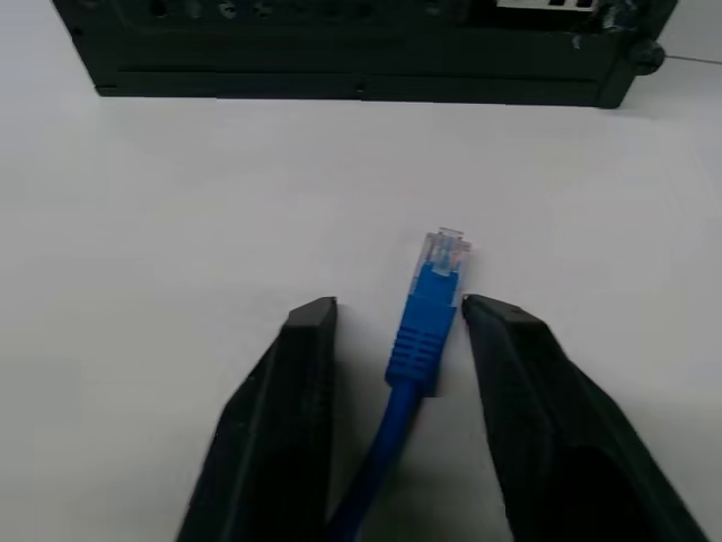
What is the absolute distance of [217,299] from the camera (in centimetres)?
11.3

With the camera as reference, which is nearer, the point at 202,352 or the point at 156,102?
the point at 202,352

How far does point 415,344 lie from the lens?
9.7 centimetres

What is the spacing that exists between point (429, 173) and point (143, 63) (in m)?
0.110

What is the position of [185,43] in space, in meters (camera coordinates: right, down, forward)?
(-0.059, -0.079, 0.154)

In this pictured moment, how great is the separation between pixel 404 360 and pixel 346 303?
23 mm

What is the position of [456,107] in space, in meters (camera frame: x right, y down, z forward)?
(0.039, -0.064, 0.173)

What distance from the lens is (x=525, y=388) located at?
0.066 metres

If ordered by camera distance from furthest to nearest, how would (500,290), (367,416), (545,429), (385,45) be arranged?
(385,45) > (500,290) > (367,416) > (545,429)

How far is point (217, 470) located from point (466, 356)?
0.063 metres

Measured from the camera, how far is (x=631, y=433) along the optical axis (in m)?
0.062

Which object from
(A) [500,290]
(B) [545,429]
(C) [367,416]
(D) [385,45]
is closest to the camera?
(B) [545,429]

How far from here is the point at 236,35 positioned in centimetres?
15.2

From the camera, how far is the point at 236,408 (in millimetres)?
66

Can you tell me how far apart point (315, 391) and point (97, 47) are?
0.154 m

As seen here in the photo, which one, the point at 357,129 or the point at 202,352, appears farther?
the point at 357,129

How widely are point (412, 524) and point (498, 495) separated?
17 millimetres

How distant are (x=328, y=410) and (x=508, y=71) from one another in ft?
0.473

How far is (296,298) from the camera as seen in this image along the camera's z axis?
0.113 metres

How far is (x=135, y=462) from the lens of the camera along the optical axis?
9.0 cm

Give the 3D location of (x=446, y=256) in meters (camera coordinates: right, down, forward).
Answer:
(0.023, -0.004, 0.113)

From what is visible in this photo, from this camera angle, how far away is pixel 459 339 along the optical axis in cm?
10.5

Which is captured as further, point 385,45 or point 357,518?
point 385,45
